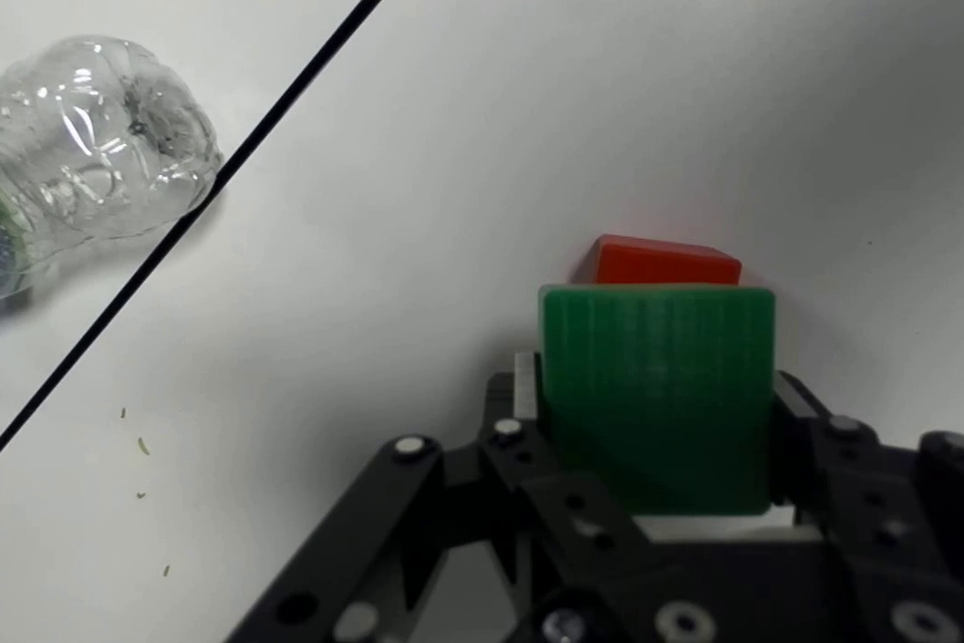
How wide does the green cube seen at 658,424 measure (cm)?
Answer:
approximately 5 centimeters
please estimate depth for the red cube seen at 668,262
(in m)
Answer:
approximately 0.22 meters
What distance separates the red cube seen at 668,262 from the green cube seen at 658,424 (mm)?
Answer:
approximately 96 millimeters
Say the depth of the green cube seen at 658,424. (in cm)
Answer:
approximately 14 centimeters
